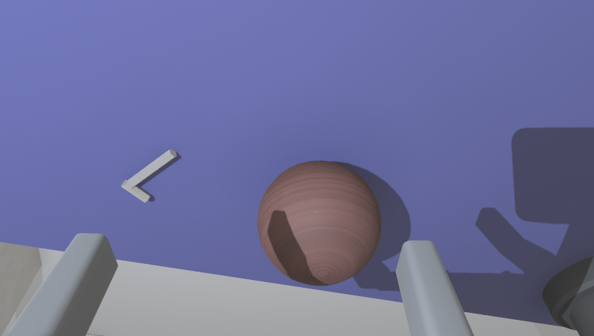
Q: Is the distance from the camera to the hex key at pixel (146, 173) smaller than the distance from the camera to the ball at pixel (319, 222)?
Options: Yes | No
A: No
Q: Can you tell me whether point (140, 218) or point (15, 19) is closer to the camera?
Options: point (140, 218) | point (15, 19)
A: point (15, 19)
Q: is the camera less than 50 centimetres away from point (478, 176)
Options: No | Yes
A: Yes
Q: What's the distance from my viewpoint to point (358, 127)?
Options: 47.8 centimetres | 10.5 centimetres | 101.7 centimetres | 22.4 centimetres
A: 22.4 centimetres
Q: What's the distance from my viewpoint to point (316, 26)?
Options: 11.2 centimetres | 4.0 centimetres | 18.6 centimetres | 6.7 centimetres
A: 18.6 centimetres
